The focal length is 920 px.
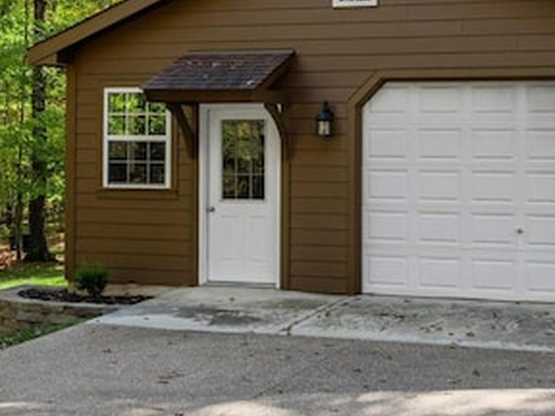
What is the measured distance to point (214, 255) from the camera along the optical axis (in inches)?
396

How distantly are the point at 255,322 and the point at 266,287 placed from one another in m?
1.63

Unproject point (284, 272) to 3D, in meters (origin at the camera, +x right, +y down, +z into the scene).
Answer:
(0.08, 0.67, 9.70)

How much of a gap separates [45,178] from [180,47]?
25.9 feet

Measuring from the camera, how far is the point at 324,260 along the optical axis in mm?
9550

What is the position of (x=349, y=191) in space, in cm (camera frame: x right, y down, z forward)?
(74, -17, 938)

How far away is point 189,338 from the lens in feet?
25.5

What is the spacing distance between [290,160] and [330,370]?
11.2ft

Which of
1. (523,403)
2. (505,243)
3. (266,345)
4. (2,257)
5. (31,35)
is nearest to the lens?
(523,403)

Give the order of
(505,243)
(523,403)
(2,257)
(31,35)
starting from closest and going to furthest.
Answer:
(523,403), (505,243), (31,35), (2,257)

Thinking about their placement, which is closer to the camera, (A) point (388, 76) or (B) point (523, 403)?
(B) point (523, 403)

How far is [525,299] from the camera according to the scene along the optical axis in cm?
890

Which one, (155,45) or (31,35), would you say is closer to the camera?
(155,45)

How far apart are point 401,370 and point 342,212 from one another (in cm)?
309

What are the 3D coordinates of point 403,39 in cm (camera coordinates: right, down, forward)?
(127, -170, 907)

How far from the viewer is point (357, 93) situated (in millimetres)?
9273

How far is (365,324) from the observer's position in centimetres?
808

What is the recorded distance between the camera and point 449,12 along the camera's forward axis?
886 cm

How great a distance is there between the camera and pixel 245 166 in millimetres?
9895

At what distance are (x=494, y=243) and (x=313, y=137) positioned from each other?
214 cm

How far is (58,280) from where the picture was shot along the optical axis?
13937 millimetres

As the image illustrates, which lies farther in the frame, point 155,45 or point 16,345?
point 155,45

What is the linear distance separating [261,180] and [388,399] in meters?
4.39
